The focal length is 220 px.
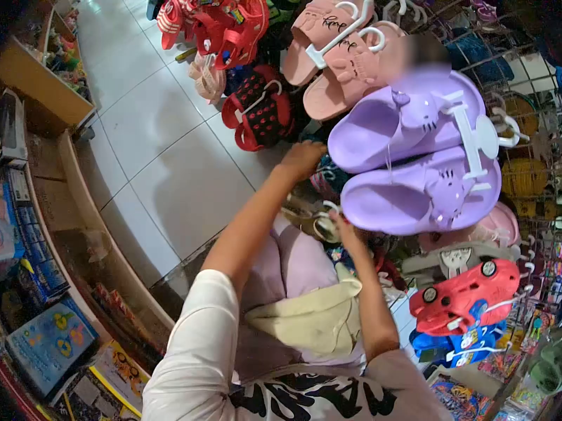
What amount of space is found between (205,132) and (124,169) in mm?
407

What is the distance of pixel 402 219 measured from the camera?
0.261 meters

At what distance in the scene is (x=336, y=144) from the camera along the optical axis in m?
0.298

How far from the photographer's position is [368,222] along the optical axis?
0.945 feet

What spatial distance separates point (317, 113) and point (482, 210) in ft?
0.997

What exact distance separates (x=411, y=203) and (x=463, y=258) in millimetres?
122

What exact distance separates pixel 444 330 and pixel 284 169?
15.51 inches

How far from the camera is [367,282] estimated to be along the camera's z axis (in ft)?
1.207

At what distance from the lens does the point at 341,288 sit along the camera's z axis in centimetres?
35.5

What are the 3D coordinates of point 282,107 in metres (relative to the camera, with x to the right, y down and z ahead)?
(0.003, -0.244, 0.469)

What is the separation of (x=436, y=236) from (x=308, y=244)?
10.07 inches

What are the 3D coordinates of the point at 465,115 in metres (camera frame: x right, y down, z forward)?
(0.199, -0.107, 0.152)

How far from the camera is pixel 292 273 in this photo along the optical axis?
14.57 inches

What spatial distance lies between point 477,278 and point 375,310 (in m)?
0.202

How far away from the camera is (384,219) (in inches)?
10.80

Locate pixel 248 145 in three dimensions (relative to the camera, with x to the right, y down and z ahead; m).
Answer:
(-0.099, -0.195, 0.627)

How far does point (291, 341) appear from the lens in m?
0.294

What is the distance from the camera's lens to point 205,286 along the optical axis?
224 mm
